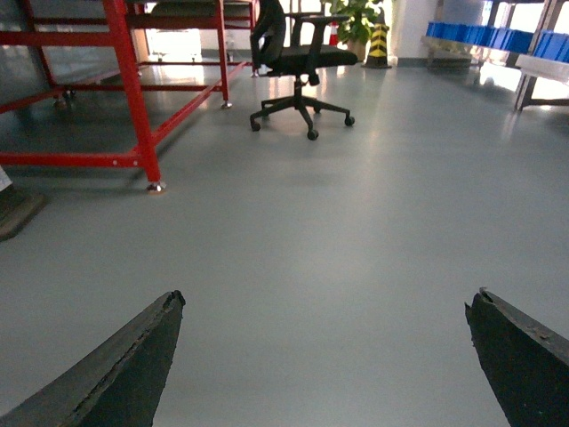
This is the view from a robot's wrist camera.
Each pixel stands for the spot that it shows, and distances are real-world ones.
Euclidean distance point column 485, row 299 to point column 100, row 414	0.09m.
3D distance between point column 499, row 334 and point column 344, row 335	0.79m.
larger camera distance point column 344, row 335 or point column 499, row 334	Point column 344, row 335.
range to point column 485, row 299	0.09m.
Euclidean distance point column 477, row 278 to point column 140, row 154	1.32m.
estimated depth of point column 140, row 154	1.48m.
